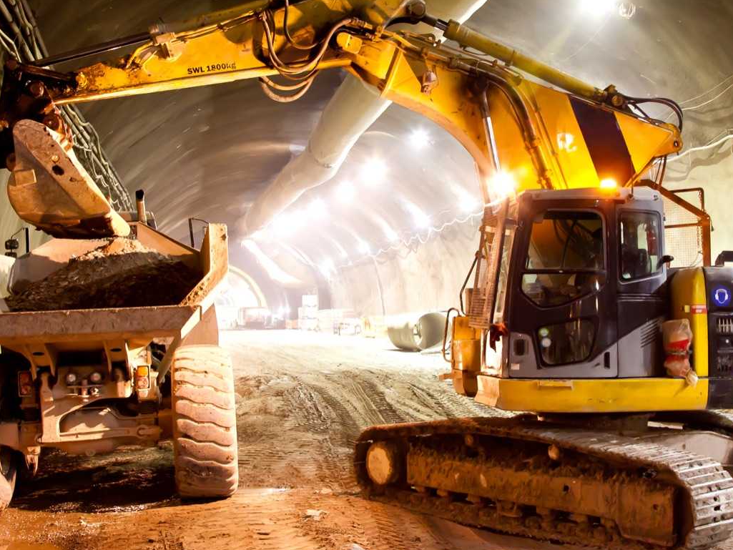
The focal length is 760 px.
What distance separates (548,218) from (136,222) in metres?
3.71

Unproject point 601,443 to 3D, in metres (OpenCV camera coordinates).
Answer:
(1.41, 1.01, 4.59)

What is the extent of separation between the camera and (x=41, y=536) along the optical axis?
15.7 ft

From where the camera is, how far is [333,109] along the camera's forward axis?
1372 centimetres

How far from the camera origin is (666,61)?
37.8 ft

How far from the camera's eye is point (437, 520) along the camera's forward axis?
5262mm

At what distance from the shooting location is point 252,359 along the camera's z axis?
17.5 metres

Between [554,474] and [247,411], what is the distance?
625 cm

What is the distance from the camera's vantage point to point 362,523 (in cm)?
493

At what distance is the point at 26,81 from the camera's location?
544cm

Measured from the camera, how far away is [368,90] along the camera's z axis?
469 inches

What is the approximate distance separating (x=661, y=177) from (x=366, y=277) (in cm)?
2312

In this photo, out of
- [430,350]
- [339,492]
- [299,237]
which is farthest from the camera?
[299,237]

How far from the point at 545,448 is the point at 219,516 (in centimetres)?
219

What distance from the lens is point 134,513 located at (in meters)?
5.28

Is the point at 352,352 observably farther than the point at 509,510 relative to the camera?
Yes

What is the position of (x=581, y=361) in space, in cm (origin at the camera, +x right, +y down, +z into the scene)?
(138, 56, 491)

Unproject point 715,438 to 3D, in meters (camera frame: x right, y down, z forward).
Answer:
(2.30, 1.07, 5.04)

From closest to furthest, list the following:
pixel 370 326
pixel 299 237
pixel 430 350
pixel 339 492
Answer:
pixel 339 492 < pixel 430 350 < pixel 370 326 < pixel 299 237

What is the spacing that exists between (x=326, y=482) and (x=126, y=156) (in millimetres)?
9545

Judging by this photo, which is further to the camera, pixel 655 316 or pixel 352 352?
pixel 352 352

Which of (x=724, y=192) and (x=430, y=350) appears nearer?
(x=724, y=192)

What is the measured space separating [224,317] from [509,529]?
36.6 metres
